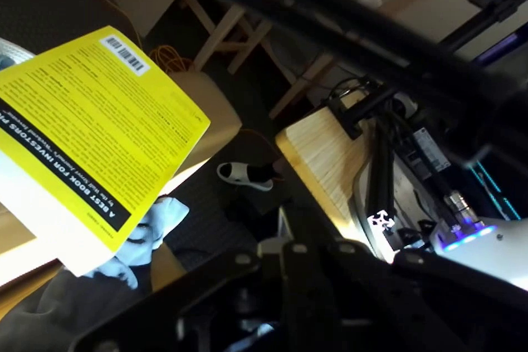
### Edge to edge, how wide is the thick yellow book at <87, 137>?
5.4 inches.

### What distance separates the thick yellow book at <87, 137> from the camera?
11.7 inches.

